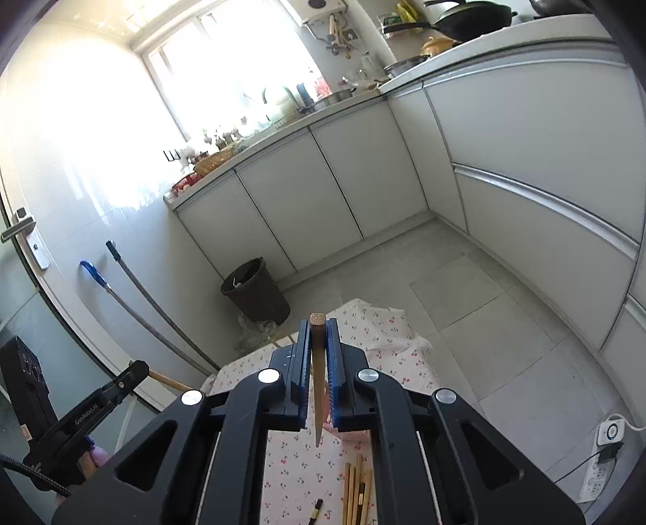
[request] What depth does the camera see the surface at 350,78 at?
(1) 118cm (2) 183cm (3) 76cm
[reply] 1
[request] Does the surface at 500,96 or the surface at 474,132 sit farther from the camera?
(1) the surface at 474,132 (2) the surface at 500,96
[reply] 1
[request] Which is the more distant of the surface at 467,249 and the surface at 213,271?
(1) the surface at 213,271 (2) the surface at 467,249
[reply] 1
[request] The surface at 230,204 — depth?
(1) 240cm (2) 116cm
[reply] 2
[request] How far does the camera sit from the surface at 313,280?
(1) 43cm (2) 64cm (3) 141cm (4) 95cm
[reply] 3
